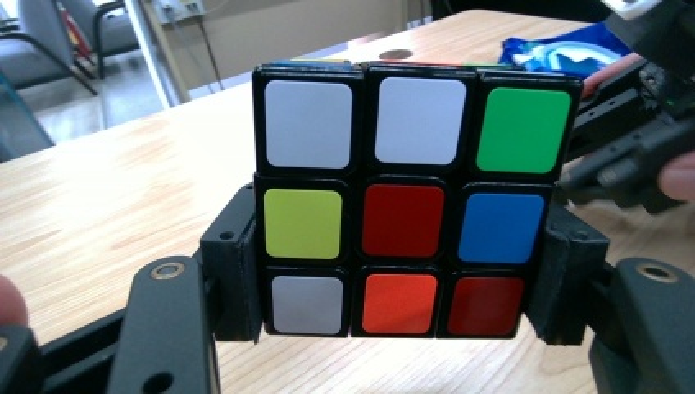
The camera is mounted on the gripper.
Operator: Distance of the puzzle cube @ 405,201 from the lens, in meters?
Robot: 0.076 metres.
Operator: I'm about to grab the puzzle cube @ 405,201. How wide is it, in meters?
Robot: 0.062 metres.
